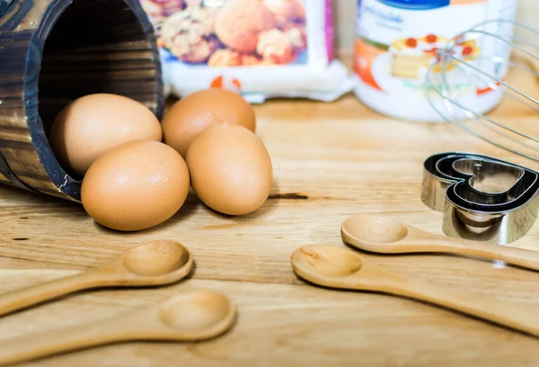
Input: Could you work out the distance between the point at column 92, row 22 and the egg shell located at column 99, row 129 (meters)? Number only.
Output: 0.079
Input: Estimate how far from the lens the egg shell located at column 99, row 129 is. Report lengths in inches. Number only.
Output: 18.3
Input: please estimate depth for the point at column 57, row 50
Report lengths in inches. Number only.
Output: 20.6
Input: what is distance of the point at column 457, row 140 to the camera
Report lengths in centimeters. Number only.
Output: 54.0
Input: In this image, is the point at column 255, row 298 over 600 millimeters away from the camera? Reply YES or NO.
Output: NO
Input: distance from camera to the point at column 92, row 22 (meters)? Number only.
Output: 0.509
